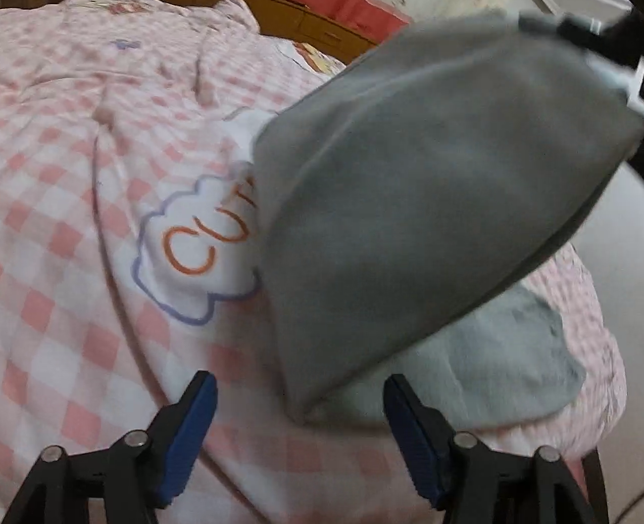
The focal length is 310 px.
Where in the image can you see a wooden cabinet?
[311, 22]

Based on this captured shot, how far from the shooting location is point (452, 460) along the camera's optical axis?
65mm

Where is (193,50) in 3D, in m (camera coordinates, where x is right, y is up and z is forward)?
(-0.203, 0.365, 0.401)

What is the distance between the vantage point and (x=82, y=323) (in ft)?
0.326

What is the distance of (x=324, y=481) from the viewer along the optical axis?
0.110m

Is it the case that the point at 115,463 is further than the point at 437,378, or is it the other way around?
the point at 437,378

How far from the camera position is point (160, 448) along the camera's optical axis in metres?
0.062

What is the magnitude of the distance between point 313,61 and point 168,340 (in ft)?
2.648

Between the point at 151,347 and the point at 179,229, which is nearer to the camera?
the point at 151,347

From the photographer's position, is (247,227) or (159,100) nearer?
(247,227)

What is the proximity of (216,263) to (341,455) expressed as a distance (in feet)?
0.360

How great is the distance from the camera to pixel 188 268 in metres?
0.135

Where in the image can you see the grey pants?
[422,214]

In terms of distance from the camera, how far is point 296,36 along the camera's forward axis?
1756 mm

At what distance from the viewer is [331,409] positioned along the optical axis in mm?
132

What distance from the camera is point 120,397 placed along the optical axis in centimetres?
9.4

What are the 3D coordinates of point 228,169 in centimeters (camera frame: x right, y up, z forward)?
(-6.5, 6.8, 20.8)

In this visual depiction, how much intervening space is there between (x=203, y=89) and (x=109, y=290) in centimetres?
33.8

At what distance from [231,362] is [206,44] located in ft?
1.987

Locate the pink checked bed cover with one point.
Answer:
(34,234)
